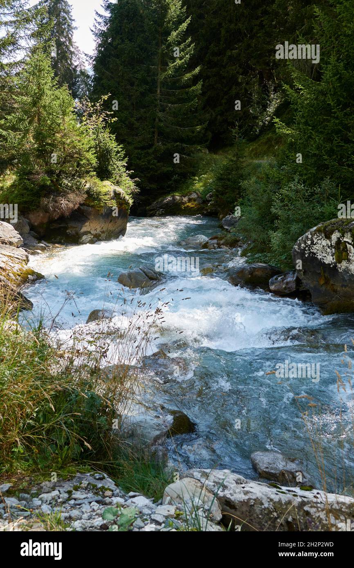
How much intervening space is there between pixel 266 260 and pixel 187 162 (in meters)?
17.5

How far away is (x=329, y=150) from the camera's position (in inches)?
370

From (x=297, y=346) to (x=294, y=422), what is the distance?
2.31 meters

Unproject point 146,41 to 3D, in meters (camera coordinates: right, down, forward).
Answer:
(-2.28, -18.17, 26.88)

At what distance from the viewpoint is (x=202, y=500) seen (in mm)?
2607

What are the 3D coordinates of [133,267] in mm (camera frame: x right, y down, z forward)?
(-1397, -518, 11492)

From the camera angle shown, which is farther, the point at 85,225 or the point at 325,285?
the point at 85,225

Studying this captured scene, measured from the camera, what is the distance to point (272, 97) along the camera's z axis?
25578 mm

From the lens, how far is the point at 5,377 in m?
2.94

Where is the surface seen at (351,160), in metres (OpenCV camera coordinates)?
(4.26, -3.00, 8.73)

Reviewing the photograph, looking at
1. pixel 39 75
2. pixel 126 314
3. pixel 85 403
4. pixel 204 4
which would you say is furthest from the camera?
pixel 204 4

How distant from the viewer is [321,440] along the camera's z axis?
14.0ft

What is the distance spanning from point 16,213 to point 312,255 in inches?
430

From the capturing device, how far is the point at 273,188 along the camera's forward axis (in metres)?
11.8

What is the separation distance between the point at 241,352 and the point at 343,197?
5306 mm

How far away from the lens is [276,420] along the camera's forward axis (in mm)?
4758

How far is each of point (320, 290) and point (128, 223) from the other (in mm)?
13230

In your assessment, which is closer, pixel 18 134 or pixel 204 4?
pixel 18 134

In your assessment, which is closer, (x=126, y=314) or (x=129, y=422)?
(x=129, y=422)

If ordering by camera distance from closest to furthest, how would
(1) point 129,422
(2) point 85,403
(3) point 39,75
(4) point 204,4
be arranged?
(2) point 85,403 < (1) point 129,422 < (3) point 39,75 < (4) point 204,4

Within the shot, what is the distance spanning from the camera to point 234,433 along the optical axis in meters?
4.57

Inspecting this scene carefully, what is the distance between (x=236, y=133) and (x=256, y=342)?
48.4 ft

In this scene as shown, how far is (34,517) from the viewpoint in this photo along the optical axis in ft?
7.14
